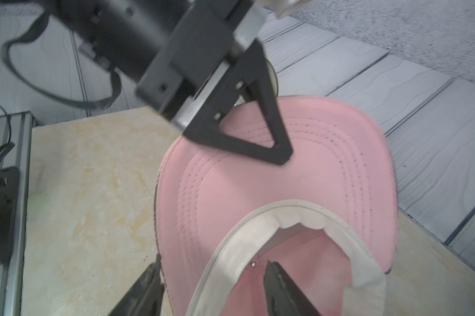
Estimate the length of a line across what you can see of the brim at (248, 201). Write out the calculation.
Real span ≈ 16.3 cm
Opposite edges: (155, 222), (393, 171)
Span in pixels = √((393 - 155)² + (222 - 171)²) = 243 px
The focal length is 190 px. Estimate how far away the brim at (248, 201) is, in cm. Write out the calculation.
Distance from the camera = focal length × real span / span in pixels = 190 × 16.3 / 243 = 12.7 cm
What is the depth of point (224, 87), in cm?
10.2
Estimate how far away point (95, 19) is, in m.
0.093
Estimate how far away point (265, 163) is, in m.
0.138
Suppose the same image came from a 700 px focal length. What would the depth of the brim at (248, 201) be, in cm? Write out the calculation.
Distance from the camera = focal length × real span / span in pixels = 700 × 16.3 / 243 = 47.0 cm
